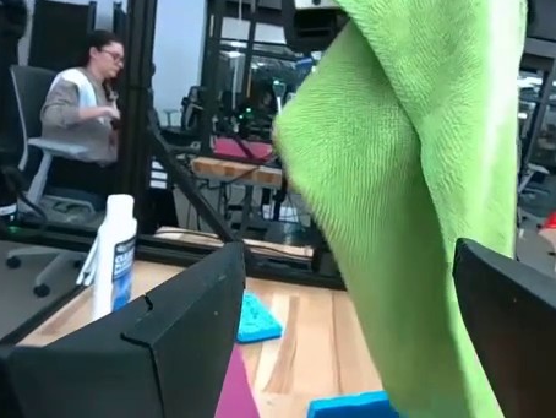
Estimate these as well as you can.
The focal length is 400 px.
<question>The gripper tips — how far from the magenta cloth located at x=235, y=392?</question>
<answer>0.39 m</answer>
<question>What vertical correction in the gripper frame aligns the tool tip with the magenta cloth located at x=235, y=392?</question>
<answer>down: 0.30 m</answer>
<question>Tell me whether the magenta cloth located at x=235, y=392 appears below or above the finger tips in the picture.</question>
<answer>below</answer>
